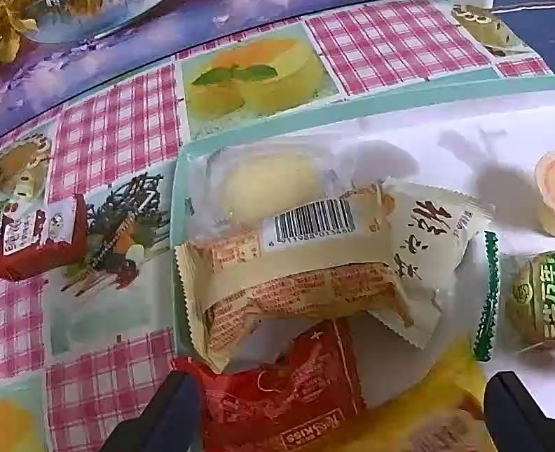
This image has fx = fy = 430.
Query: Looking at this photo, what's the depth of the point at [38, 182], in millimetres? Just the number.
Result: 338
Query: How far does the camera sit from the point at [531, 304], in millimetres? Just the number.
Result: 177
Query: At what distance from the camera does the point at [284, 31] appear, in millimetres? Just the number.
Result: 370
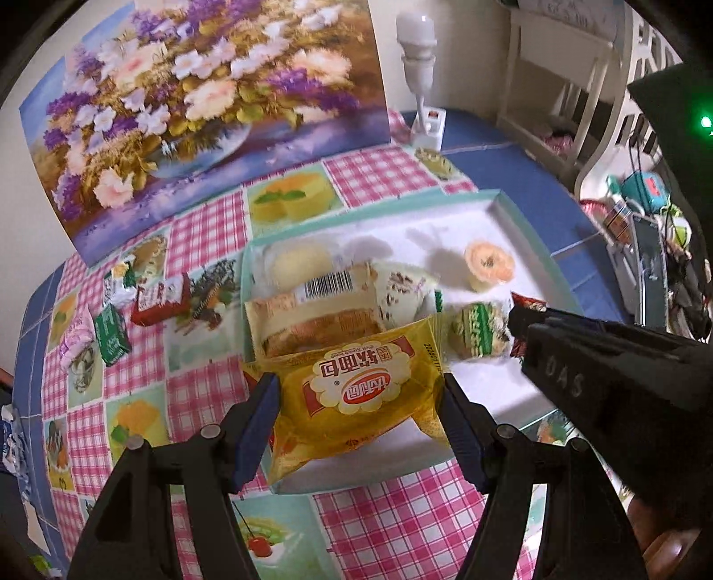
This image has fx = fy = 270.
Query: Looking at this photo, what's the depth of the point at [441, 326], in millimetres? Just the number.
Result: 218
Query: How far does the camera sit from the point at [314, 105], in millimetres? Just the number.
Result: 310
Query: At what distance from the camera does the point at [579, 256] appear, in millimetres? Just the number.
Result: 259
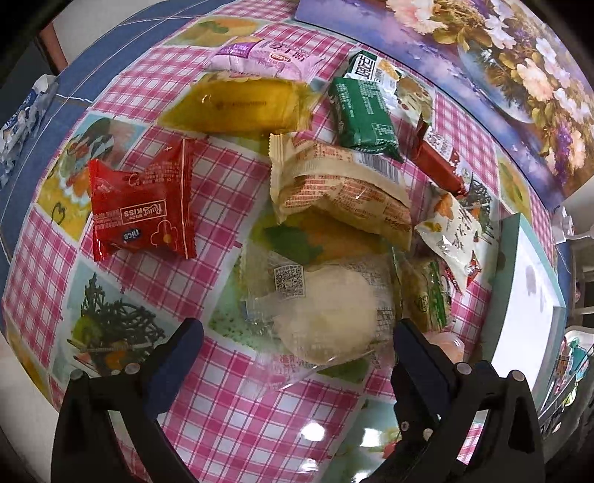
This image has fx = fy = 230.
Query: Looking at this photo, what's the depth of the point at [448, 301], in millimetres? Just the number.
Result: 134
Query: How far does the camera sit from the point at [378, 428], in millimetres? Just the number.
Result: 137
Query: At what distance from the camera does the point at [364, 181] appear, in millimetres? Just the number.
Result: 118
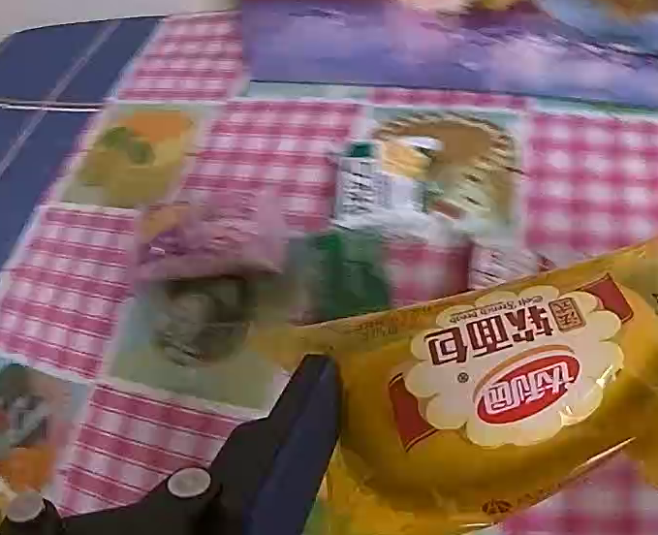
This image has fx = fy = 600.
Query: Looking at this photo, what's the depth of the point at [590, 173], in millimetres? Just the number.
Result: 367
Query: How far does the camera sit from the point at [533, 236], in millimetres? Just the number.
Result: 350
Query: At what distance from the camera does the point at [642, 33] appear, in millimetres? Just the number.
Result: 353
